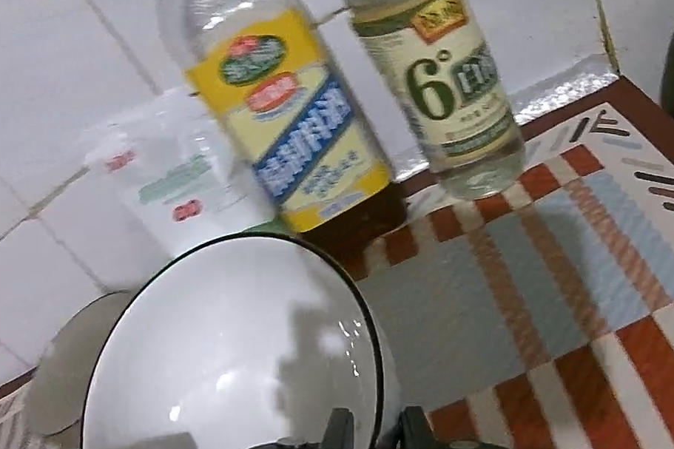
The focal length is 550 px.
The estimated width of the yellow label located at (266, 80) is 67 mm.
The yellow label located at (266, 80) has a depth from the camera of 283 mm.
